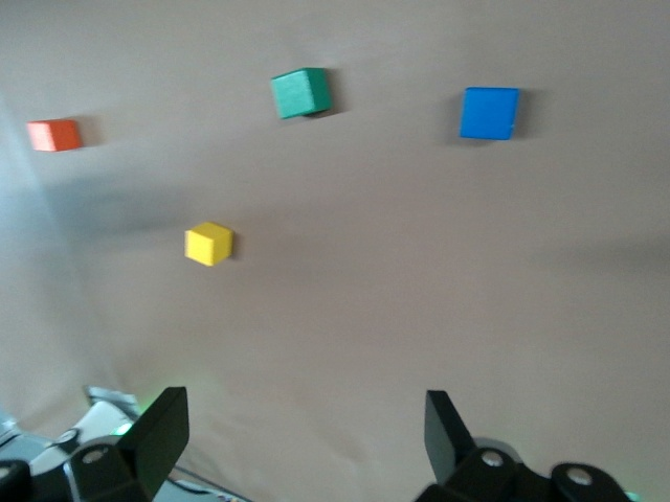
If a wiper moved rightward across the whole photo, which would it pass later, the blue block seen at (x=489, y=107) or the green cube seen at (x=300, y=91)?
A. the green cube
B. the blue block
B. the blue block
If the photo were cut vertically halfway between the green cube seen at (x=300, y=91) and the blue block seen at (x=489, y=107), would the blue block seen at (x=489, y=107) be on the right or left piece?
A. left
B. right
B. right
